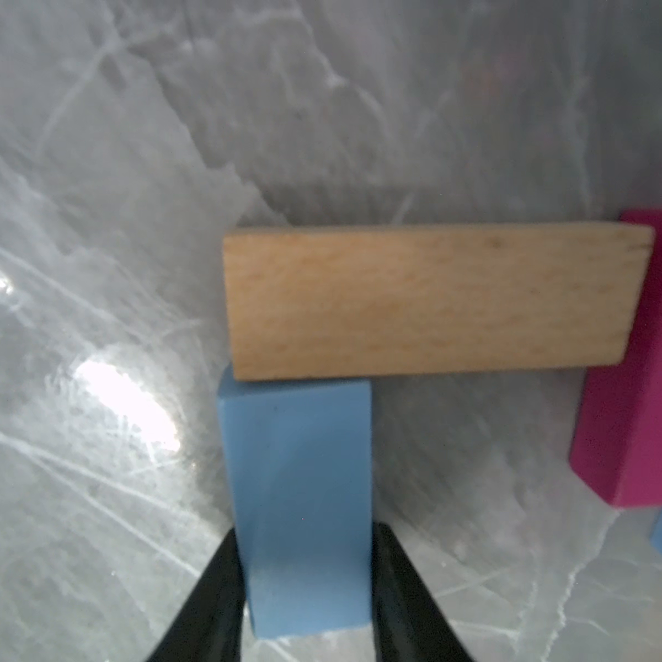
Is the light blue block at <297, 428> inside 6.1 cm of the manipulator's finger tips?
yes
